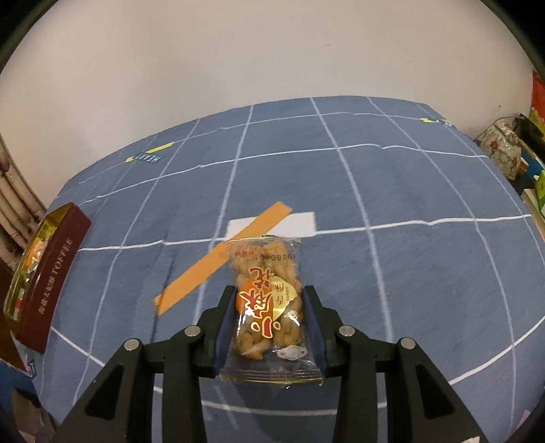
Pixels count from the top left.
> What's the distance from my viewpoint to point (x=323, y=224)? No need to be exact. Tell me briefly.
Estimated at 16 cm.
> point (x=106, y=217) vs point (x=104, y=266), which is further away
Answer in a sentence.
My answer is point (x=106, y=217).
> In this picture, how far from the camera is point (x=228, y=188)? No need to be exact. Tell me briefly.
Around 21 cm.
> is point (x=231, y=126) nearer to camera compared to point (x=106, y=321)
No
> Based on this photo, what's the distance between point (x=231, y=126) and point (x=104, y=266)? No need to be exact. Answer in a sentence.
It comes to 30 cm.
> Quick one: depth of point (x=264, y=182)? No need to be exact. Tell me briefly.
21 cm.
